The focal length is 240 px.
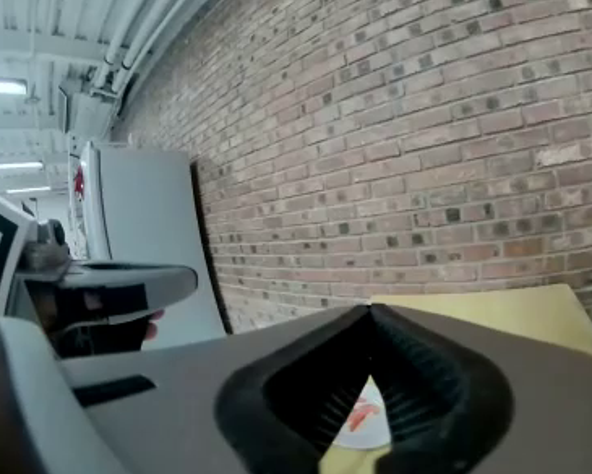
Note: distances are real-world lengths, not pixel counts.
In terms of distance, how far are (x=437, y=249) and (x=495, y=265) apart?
179 millimetres

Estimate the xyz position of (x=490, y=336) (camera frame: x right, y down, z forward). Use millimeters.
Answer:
(63, 38, 66)

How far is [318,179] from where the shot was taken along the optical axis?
89.0 cm

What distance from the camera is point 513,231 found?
0.49 metres

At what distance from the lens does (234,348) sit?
8.5cm

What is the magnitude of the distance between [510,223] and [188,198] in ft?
5.11

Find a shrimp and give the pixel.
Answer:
[354, 414]

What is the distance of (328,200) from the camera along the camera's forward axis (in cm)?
88.3

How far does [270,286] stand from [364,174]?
29.12 inches

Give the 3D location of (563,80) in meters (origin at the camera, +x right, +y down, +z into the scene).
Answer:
(0.651, -0.371, 0.286)

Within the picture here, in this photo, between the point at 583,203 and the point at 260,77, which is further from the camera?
the point at 260,77

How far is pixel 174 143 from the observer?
1744 mm

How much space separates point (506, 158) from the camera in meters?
0.45

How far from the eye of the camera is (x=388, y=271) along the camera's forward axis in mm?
787

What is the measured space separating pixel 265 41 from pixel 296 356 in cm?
128.0

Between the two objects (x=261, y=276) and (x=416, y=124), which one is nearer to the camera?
(x=416, y=124)

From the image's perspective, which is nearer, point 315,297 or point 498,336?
point 498,336

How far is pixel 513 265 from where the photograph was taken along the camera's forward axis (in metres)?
0.51
